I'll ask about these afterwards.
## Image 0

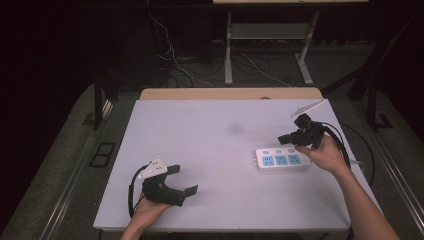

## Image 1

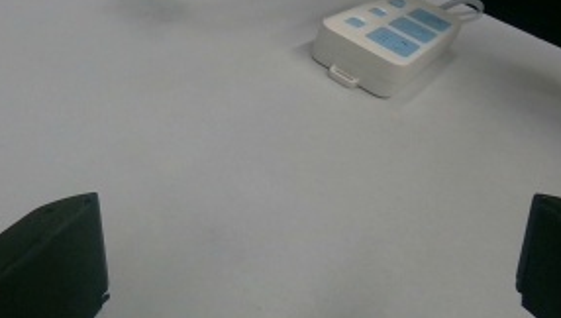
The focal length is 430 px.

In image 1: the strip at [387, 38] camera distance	32.1 cm.
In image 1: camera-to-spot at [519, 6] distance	56.6 cm.
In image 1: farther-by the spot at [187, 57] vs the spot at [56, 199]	10.9 cm.
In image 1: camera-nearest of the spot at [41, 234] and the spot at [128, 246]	The spot at [41, 234].
